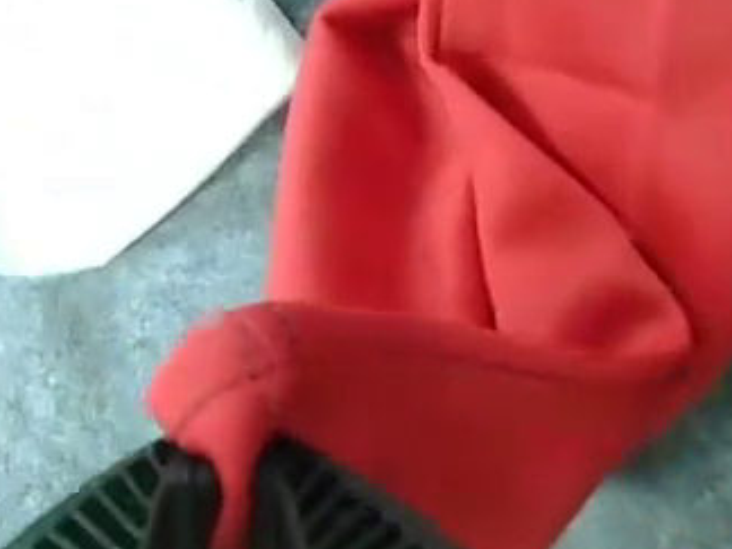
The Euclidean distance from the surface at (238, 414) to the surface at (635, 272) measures 6.0 centimeters.
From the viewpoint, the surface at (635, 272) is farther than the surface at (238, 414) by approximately 2.1 centimeters.
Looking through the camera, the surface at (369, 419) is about 13.7 centimeters away.
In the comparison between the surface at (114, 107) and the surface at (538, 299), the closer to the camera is the surface at (538, 299).
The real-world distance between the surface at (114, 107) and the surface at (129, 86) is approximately 0.7 centimeters.
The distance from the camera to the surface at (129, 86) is 21.9 centimeters.
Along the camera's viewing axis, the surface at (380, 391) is 13.6 centimeters out.
